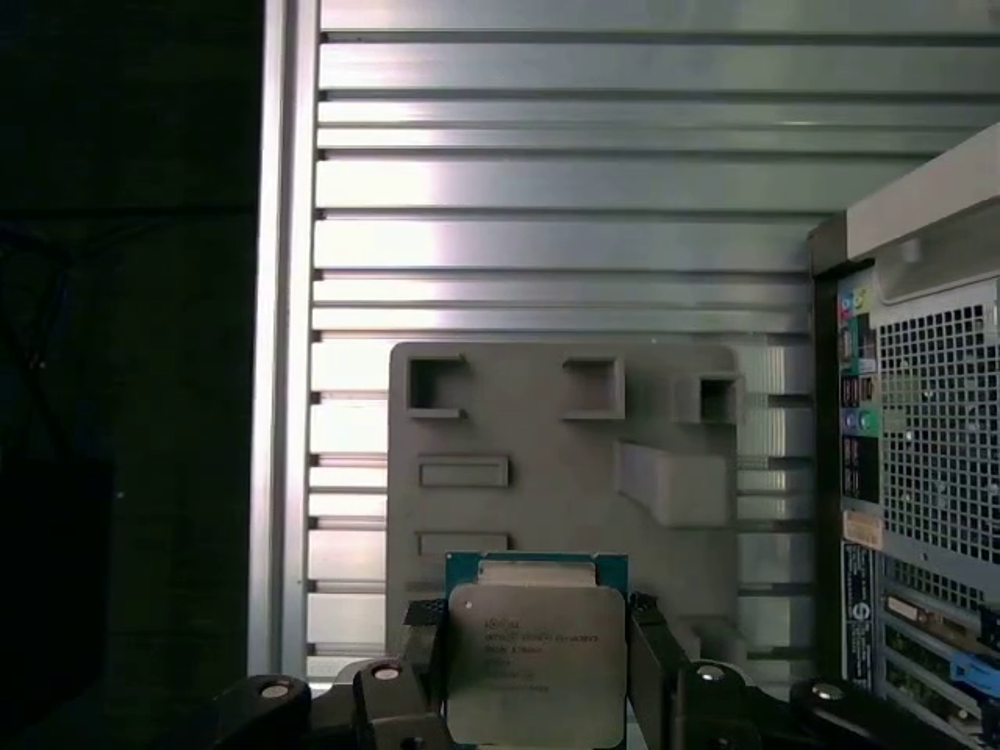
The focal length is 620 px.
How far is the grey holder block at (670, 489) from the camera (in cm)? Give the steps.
Physical size ≈ 2.8 cm
Opposite edges: (665, 525), (676, 455)
Size in the image = sqrt((676 - 665)^2 + (525 - 455)^2) = 71 px
Distance from the camera = focal length * physical size / size in the image = 620 * 2.8 / 71 = 24.5 cm
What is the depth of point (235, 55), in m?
1.268
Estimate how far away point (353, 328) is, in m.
0.401
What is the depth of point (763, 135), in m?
0.402
